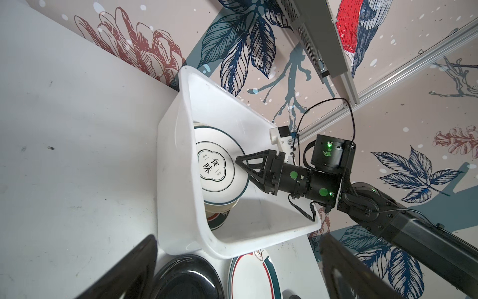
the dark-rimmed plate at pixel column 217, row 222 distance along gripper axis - 187 mm
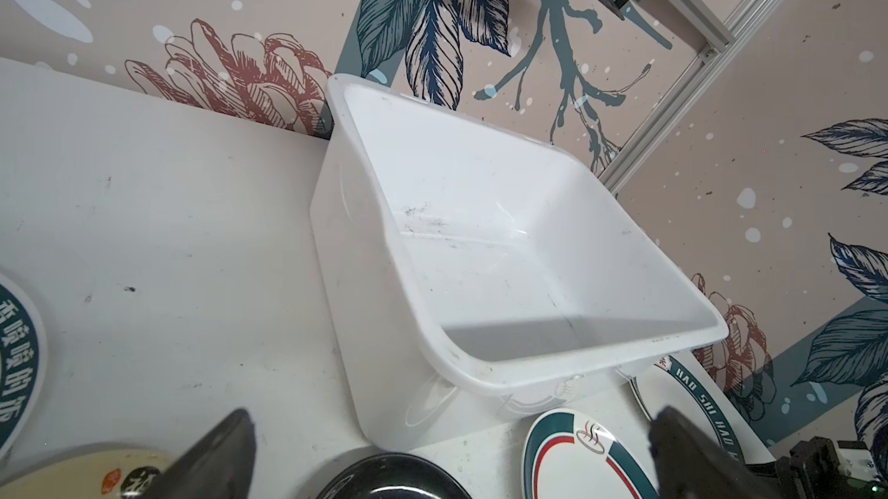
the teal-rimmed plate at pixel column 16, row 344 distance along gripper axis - 113 mm
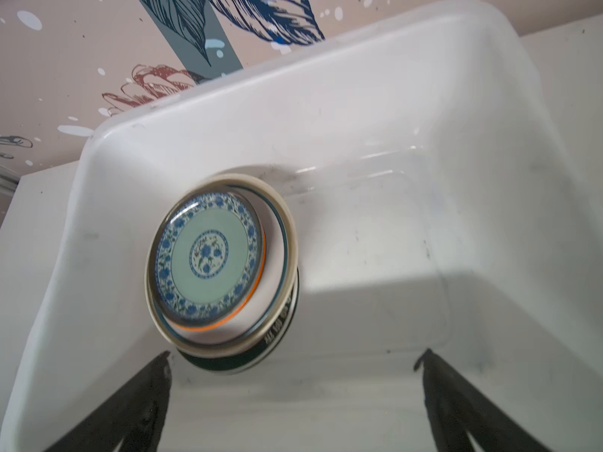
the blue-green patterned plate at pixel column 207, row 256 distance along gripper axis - 190 mm
